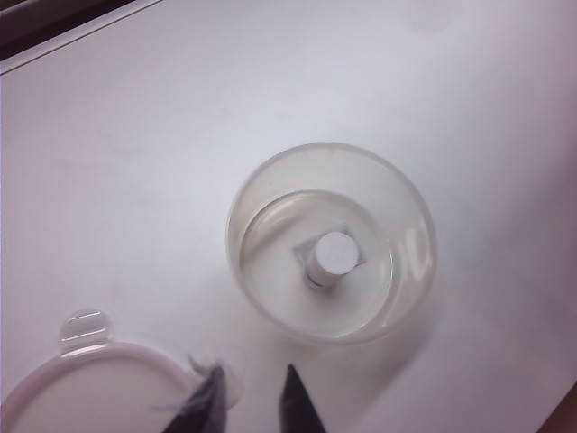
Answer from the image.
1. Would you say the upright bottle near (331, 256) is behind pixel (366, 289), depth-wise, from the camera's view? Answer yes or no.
No.
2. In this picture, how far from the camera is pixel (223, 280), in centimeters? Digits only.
34.6
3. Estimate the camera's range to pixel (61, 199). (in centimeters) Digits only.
35.3
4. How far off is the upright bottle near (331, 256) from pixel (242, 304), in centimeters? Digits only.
9.5
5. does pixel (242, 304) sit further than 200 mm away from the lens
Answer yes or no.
Yes.
